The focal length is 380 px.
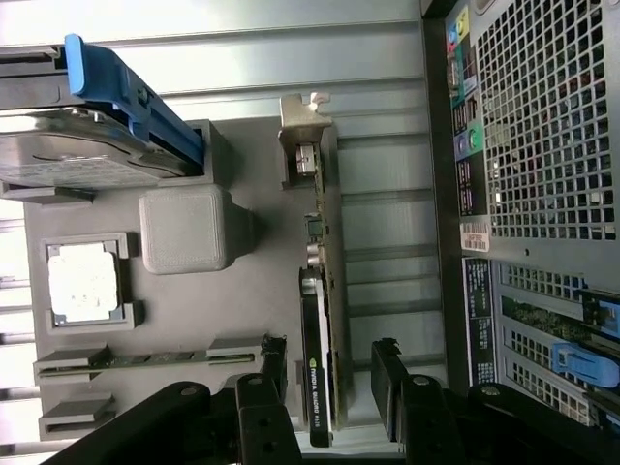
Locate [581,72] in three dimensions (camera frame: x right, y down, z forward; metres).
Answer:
(0.100, -0.060, 0.138)

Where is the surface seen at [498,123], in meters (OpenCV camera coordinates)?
(0.099, -0.060, 0.199)

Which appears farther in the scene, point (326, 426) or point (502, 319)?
point (502, 319)

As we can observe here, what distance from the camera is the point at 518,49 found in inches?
6.86

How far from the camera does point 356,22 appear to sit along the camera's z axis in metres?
0.266

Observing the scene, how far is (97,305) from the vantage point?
247mm

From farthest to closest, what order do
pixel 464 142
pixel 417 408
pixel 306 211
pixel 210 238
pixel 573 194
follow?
1. pixel 306 211
2. pixel 464 142
3. pixel 573 194
4. pixel 210 238
5. pixel 417 408

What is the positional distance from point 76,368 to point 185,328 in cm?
6.9

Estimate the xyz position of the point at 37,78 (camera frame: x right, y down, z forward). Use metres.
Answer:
(-0.081, -0.047, 0.113)

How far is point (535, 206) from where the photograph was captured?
17.6cm

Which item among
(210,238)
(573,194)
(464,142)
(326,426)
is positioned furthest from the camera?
(464,142)

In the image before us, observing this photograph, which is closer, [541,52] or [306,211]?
[541,52]

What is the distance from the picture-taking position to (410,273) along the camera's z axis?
270mm

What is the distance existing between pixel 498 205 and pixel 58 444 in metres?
0.336

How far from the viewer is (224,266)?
0.126 metres

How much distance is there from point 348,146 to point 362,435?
8.14 inches

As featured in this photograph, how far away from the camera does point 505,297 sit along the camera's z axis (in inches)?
9.46

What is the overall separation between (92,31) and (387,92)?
0.697 feet

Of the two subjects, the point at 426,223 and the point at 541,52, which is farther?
the point at 426,223

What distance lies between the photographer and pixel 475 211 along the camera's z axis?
9.09 inches

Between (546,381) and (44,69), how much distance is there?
0.259 m

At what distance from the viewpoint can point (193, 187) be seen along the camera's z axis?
12.5 centimetres

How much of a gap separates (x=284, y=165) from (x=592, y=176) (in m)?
0.149
